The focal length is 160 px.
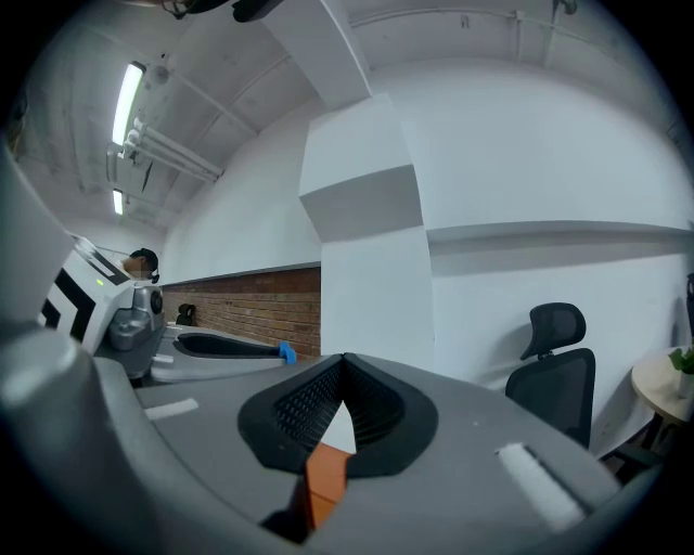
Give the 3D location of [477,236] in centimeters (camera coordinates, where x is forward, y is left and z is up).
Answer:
(56.3, -54.3, 15.5)

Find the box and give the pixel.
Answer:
(322,483)

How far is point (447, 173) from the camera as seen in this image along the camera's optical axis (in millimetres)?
524

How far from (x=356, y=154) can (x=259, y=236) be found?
2.598 ft

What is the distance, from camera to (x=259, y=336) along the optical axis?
1.043 m

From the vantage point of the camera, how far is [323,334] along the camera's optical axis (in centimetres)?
61.9

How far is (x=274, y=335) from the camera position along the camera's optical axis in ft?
3.227

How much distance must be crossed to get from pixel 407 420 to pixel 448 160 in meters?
0.811

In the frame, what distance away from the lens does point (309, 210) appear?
0.599 meters

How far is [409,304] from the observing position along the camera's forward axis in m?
0.503

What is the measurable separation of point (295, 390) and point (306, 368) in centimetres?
2.8

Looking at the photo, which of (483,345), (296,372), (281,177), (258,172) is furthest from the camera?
(258,172)

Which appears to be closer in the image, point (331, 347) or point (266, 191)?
point (331, 347)

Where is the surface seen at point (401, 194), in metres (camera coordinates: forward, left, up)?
(0.472, -0.175, 0.251)

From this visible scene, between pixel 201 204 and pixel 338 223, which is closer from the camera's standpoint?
pixel 338 223

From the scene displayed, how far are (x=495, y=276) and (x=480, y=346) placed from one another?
28.8 cm

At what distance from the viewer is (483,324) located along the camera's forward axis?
53.2 centimetres

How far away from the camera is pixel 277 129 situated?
1.268 m
